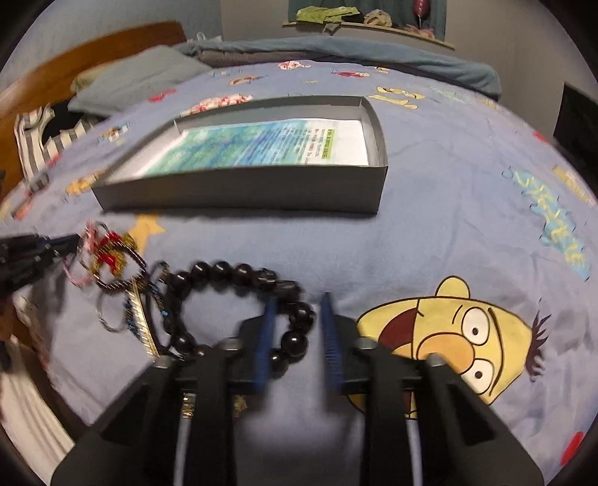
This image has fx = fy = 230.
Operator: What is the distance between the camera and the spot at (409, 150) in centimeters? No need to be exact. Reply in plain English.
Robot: Roughly 21 cm from the viewpoint.
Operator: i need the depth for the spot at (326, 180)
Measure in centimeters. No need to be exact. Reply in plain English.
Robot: The camera is 13 cm from the spot at (326, 180).
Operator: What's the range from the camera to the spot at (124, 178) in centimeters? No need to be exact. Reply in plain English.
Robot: About 23 cm.
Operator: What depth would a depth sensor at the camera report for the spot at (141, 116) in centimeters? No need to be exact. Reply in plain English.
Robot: Roughly 45 cm from the viewpoint.
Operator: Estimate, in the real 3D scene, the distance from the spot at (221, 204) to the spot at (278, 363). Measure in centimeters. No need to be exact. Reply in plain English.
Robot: Around 12 cm.
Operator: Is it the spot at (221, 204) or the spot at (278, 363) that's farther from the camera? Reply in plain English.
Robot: The spot at (221, 204).
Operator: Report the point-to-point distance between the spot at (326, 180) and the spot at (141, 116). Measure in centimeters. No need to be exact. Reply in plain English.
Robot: About 62 cm, straight-line.
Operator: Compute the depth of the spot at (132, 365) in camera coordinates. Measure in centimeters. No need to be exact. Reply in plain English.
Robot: Around 12 cm.
